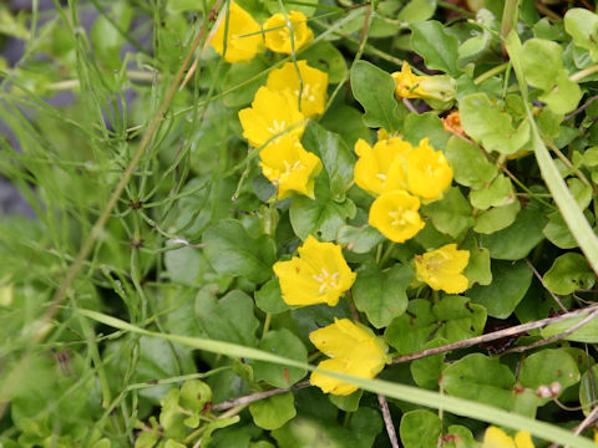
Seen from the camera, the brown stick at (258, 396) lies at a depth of 30.1 cm.
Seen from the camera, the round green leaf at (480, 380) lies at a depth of 28.1 cm.
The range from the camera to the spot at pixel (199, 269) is 34.2 cm.
